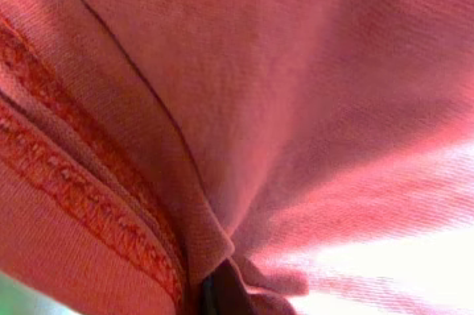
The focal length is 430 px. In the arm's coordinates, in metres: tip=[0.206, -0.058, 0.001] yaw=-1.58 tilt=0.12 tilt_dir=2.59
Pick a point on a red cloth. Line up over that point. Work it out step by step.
Red cloth: at (160, 82)
Spot straight below the gripper: (185, 226)
Error right in the image: about -0.005 m
Error up in the image: about 0.040 m
Image right, in the arm's axes = (cos(yaw), sin(yaw)) = (cos(-1.58), sin(-1.58)) = (-0.009, -1.000)
Image up, in the arm's axes = (-sin(yaw), cos(yaw)) = (1.000, -0.009)
Move = error right * image right + error up * image up = -0.005 * (-0.009, -1.000) + 0.040 * (1.000, -0.009) = (0.040, 0.005) m
New position = tip + move = (0.206, -0.058) + (0.040, 0.005) = (0.246, -0.053) m
Distance to move = sqrt(0.040^2 + 0.005^2) = 0.040 m
Lined up before moving (within 0.02 m)? 0.040 >= 0.02, so no
